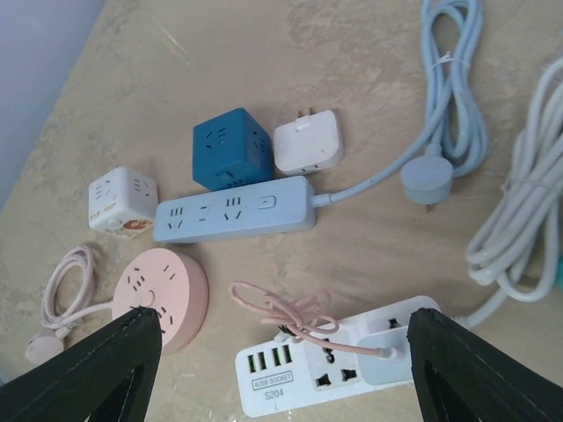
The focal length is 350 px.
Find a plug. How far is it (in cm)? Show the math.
Location: (427, 176)
Opposite edges: (404, 192), (450, 163)
Apparent size = sqrt((450 - 404)^2 + (192 - 163)^2) = 54 px
Actual size: about 3.7 cm
Distance = focal length * actual size / apparent size = 350 * 3.7 / 54 = 24.0 cm
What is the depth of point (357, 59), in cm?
35.1
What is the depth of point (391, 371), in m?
0.182
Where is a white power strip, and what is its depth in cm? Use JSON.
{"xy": [286, 375], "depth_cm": 25.0}
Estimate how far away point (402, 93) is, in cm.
31.6
